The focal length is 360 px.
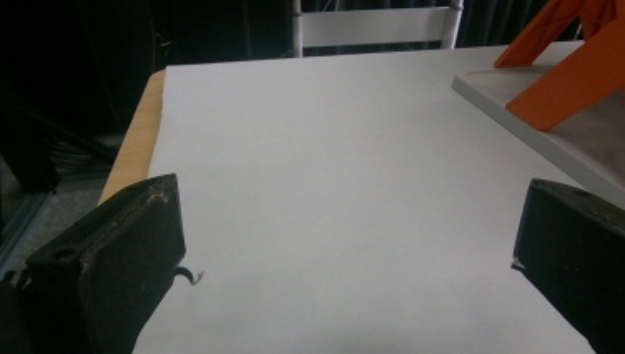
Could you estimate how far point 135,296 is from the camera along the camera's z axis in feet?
0.237

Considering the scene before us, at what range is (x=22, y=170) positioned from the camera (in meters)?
1.168

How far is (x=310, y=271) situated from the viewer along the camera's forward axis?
16.6cm

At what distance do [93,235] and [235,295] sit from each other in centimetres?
10.0

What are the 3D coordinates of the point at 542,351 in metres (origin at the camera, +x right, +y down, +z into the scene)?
(0.087, 0.066, 0.133)

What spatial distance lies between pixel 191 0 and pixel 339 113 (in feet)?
5.245

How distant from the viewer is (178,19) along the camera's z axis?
1.629m

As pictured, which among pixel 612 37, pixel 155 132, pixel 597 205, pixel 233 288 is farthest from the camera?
pixel 155 132

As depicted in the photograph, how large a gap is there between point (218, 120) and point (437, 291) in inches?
8.14

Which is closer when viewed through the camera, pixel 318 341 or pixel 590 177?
pixel 318 341

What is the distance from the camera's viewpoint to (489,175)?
0.736 feet

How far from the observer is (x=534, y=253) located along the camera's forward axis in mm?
88

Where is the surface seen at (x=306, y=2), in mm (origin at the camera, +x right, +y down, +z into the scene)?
(-27, -813, 1681)

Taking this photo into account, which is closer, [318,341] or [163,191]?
[163,191]

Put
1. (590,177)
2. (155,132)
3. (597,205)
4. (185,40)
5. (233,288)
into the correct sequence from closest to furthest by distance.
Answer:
(597,205) → (233,288) → (590,177) → (155,132) → (185,40)

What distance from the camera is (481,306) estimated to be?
0.149m

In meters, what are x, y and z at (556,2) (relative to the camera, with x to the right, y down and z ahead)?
(0.223, -0.160, 0.326)

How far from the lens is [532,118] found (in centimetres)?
24.4

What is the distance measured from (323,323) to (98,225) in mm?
102

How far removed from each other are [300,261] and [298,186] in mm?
58

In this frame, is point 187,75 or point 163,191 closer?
point 163,191

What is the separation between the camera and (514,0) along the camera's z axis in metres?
2.058

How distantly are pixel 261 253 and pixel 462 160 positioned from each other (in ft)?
0.486
